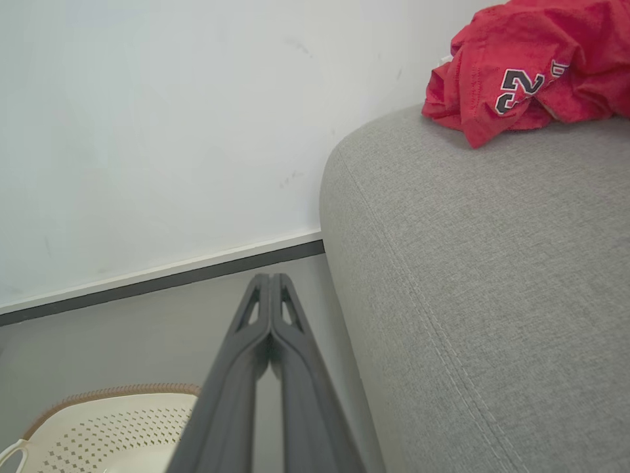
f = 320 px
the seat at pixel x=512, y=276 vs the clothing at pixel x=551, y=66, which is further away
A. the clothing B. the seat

A

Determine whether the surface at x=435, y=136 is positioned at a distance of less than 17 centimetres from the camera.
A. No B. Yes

A

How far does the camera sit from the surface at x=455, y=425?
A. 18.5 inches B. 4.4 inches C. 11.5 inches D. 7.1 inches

D

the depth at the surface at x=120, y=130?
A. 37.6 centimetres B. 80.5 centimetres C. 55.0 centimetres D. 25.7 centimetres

C

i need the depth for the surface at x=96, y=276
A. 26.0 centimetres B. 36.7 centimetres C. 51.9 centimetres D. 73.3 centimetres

D

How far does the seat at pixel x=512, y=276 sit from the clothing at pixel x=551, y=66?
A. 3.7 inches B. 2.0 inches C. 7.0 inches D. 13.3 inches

C

